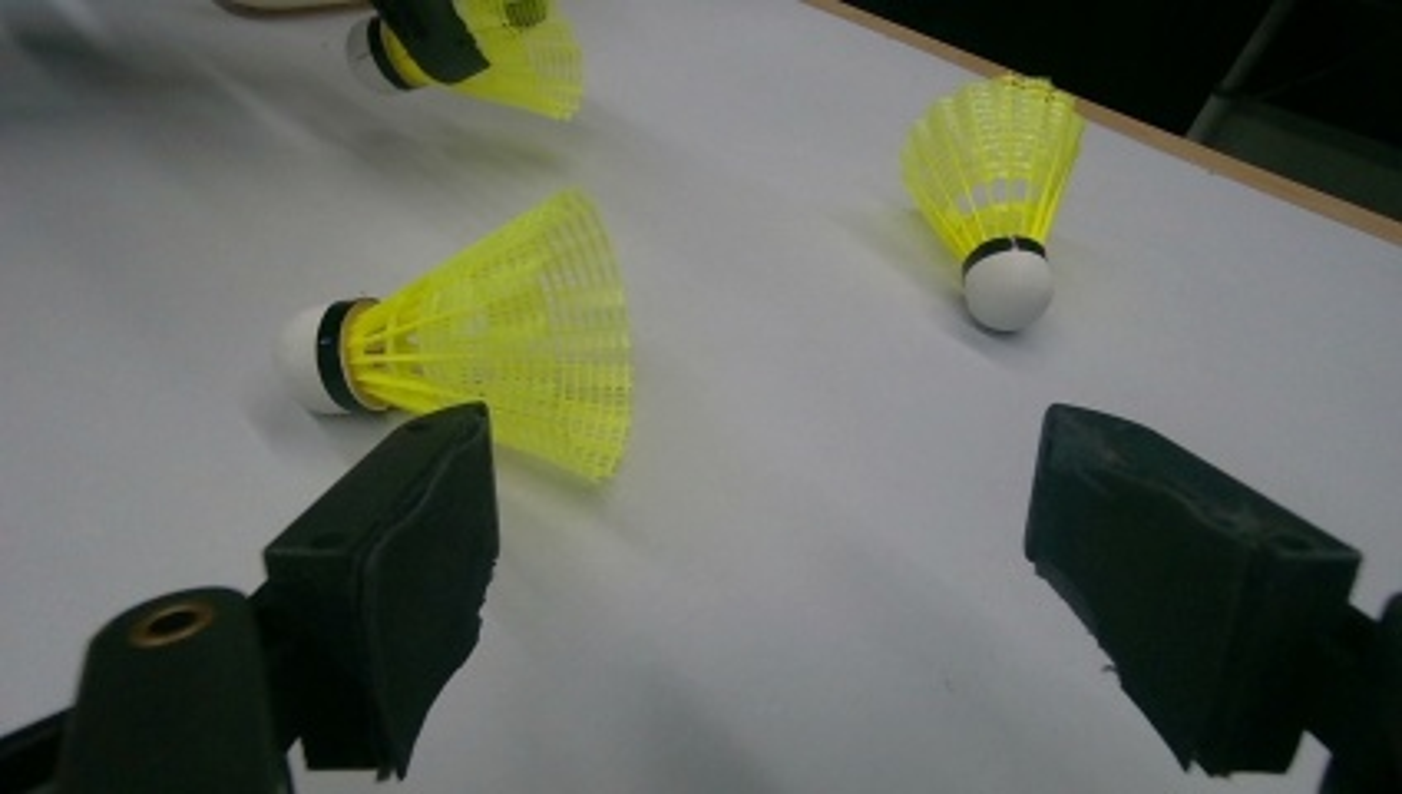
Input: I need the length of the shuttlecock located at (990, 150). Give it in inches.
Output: about 2.9 inches
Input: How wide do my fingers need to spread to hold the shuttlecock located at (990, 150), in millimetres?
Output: about 52 millimetres
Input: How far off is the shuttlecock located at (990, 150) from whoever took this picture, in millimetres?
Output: about 239 millimetres
